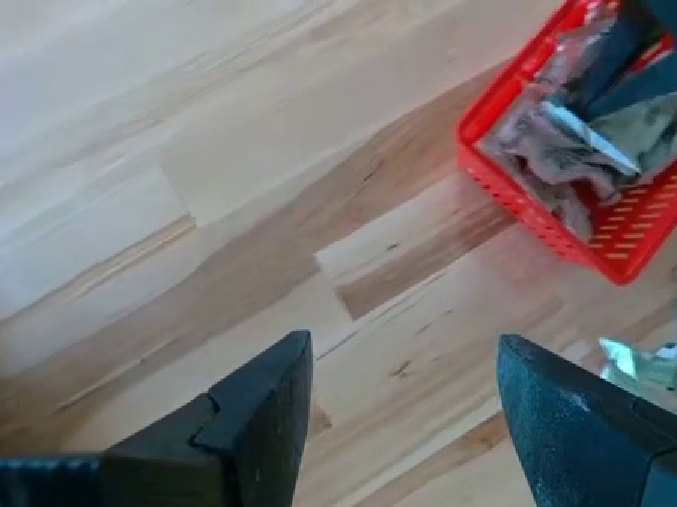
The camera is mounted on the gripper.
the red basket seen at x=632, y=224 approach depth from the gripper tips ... 14.9 cm
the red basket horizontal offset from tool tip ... right 12.6 cm
